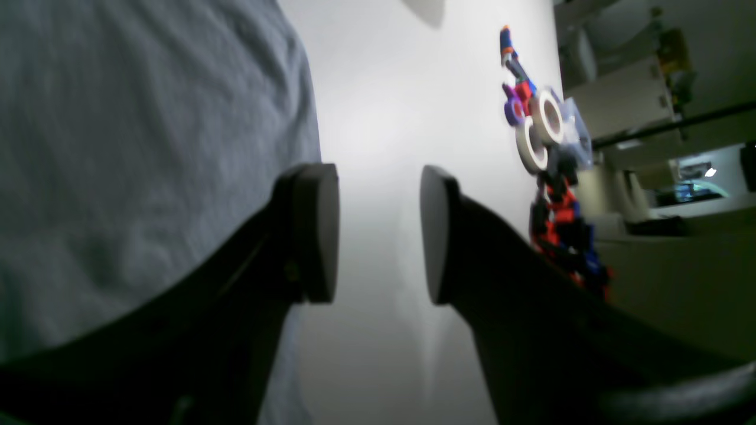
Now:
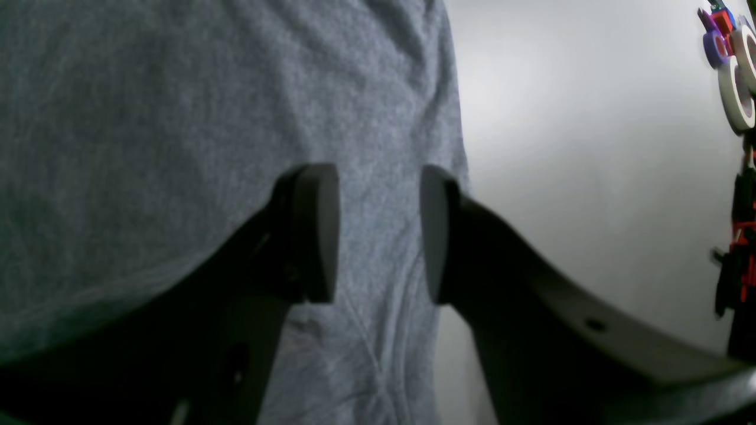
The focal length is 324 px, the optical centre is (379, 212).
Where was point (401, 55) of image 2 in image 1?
[267, 78]
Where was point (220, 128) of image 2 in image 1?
[76, 113]
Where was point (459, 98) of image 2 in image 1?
[317, 121]
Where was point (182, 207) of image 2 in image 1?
[24, 183]
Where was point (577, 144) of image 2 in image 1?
[415, 168]
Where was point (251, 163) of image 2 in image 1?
[110, 149]
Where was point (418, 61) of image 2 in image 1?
[281, 84]
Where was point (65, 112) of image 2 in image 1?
out of view
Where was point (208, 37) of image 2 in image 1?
[71, 30]
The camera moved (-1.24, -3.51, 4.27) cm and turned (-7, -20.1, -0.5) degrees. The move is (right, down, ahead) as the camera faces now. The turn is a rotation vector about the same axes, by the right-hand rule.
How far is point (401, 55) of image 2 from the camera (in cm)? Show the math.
Same point in image 1: (267, 78)
Lens distortion: small
With the camera's turn undone = (267, 78) rotated by (7, 20.1, 0.5) degrees = (383, 37)
Disparity in x = 383 − 401 = -18 px
Pixels from centre = 383 − 379 = 4 px
Depth = (focal length × move right − pixels from centre × move ahead) / disparity = (324 × (-1.24) − 4 × 4.27) / (-18) = (-401.76 − 17.08) / (-18) = -418.84 / (-18) = 23.3 cm
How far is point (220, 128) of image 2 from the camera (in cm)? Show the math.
Same point in image 1: (76, 113)
Lens distortion: small
With the camera's turn undone = (76, 113) rotated by (7, 20.1, 0.5) degrees = (235, 92)
Disparity in y = 92 − 128 = -36 px
Pixels from centre = 92 − 212 = -120 px
Depth = (focal length × move down − pixels from centre × move ahead) / disparity = (324 × (-3.51) − (-120) × 4.27) / (-36) = (-1137.24 − (-512.4)) / (-36) = -624.84 / (-36) = 17.4 cm
